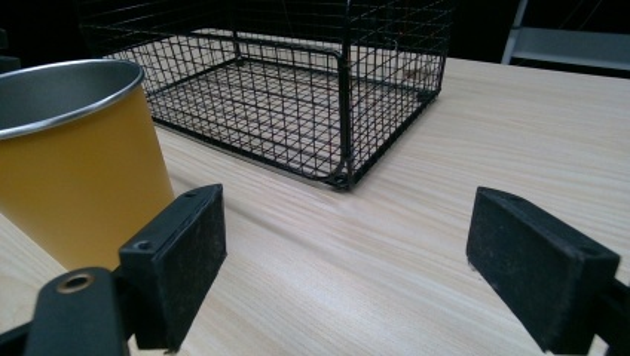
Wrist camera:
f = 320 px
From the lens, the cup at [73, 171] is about 127 mm away.
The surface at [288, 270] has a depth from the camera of 193 mm.
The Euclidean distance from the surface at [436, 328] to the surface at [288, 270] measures 85 mm.
